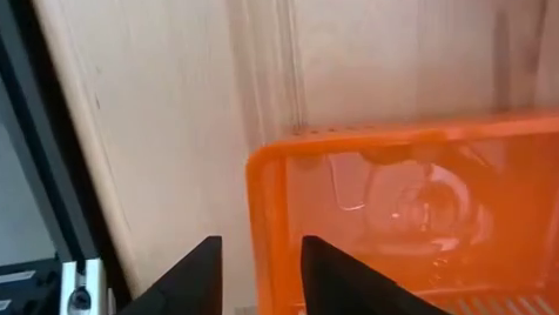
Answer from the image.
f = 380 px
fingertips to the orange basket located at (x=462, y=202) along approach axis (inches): 2.4
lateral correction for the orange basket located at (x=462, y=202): right
